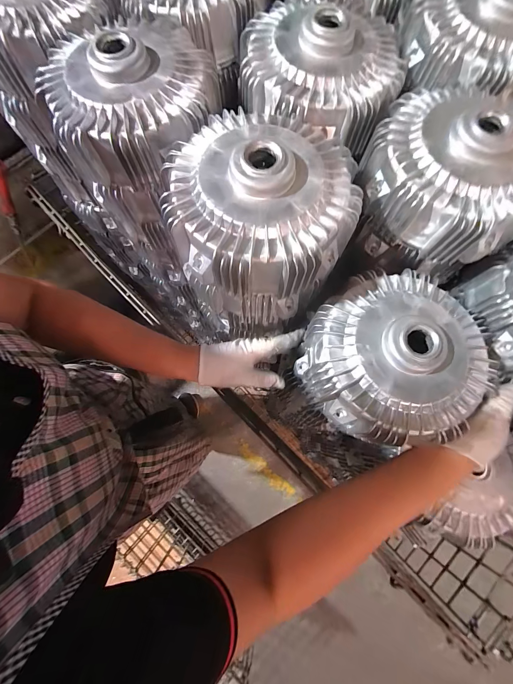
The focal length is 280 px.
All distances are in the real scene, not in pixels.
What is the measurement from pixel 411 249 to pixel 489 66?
0.706ft

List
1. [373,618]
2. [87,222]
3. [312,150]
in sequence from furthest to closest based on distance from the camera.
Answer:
[373,618] > [87,222] > [312,150]

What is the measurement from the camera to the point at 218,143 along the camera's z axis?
0.269 m

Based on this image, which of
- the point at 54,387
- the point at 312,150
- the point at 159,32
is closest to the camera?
the point at 54,387

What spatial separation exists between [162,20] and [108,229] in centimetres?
35.7

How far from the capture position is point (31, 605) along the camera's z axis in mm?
164

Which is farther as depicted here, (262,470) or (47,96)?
(262,470)

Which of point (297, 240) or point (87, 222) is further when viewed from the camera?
point (87, 222)

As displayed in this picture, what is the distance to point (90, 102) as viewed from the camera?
0.282 m

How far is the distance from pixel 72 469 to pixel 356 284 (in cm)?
32.7

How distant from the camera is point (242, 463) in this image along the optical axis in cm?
126.1

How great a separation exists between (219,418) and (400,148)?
1.194 meters

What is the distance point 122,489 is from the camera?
32.1cm

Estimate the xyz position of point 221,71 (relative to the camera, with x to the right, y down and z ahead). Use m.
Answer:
(-0.050, -0.383, 0.392)

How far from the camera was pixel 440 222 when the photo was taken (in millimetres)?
290

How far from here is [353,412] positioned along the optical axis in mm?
291

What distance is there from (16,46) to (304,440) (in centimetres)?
115.4

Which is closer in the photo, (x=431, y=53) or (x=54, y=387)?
(x=54, y=387)

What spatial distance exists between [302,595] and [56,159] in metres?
0.677

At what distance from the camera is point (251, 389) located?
1159 mm

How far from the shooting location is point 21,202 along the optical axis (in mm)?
674

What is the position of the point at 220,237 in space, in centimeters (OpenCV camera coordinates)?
(-3.3, -9.5, 25.1)

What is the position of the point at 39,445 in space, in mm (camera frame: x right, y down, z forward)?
(-165, 79, 211)
